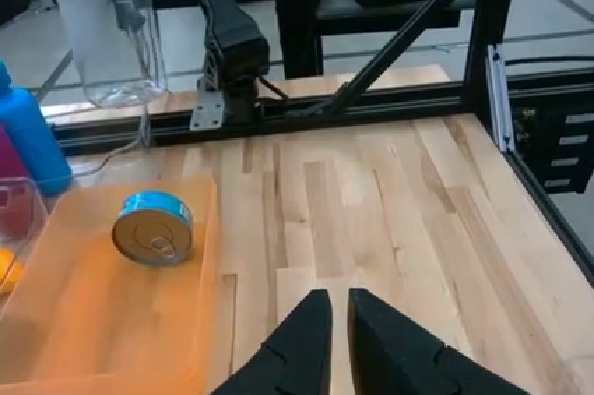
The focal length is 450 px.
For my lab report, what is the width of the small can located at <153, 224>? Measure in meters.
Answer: ~0.082 meters
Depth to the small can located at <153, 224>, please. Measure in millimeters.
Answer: ~481 millimeters
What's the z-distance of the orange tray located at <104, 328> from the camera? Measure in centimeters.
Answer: ~46.5 centimeters
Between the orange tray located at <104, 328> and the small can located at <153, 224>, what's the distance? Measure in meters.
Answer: ~0.119 meters
